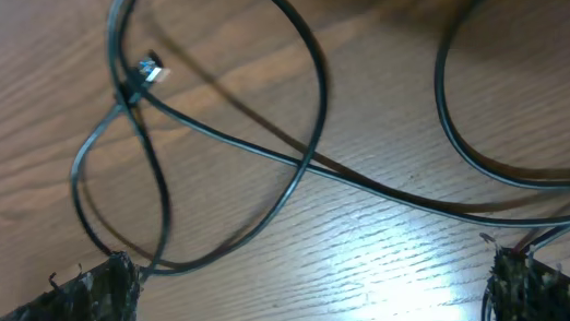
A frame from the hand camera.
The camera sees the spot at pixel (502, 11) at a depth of 0.163 m.
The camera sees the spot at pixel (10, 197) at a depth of 0.298 m.
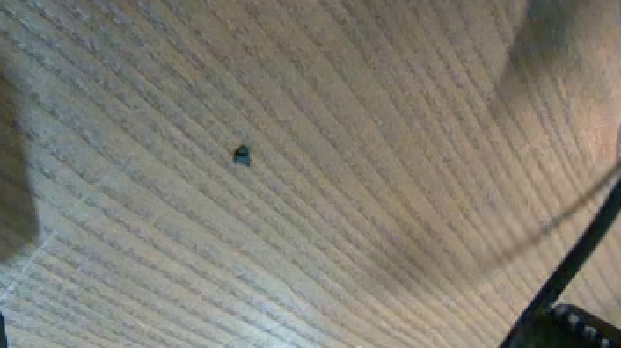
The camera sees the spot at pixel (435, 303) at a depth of 0.176 m.
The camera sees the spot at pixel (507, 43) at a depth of 0.119 m.
